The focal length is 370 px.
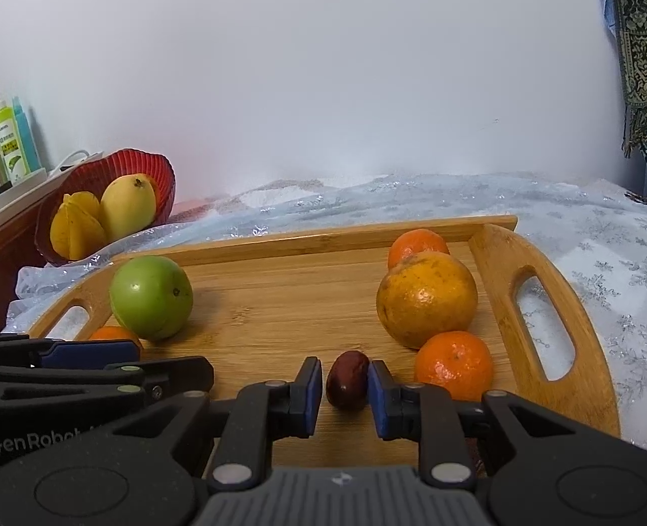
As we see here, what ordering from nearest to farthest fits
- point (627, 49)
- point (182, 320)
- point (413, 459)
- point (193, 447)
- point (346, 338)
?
point (193, 447) → point (413, 459) → point (346, 338) → point (182, 320) → point (627, 49)

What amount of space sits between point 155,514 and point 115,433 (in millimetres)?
31

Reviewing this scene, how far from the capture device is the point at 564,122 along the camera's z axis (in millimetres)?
480

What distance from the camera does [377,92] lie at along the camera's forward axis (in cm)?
52.0

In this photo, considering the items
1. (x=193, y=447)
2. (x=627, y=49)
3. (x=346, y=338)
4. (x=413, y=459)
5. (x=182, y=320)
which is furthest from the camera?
(x=627, y=49)

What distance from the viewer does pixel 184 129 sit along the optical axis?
591 millimetres

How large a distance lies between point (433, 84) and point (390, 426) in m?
0.530

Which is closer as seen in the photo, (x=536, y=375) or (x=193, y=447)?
(x=193, y=447)

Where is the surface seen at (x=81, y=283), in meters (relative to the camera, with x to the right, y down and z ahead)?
(-0.215, 0.016, 0.282)

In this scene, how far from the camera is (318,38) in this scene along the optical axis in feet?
1.608

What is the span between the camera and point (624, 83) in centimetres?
38.7

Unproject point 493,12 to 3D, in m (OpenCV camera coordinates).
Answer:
(0.243, -0.374, 0.421)

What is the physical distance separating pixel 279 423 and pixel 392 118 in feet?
1.733

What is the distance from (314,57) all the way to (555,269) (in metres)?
0.475

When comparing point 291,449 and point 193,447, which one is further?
point 291,449

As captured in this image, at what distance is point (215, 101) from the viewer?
0.561 m

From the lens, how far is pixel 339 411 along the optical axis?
0.171 m

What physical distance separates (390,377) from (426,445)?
5.0 cm

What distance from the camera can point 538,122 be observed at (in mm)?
491

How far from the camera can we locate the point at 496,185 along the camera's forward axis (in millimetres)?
386

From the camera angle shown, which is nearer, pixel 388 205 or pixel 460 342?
pixel 460 342

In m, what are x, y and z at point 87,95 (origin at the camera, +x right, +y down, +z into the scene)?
(-0.463, -0.327, 0.573)

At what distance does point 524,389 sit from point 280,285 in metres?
0.182
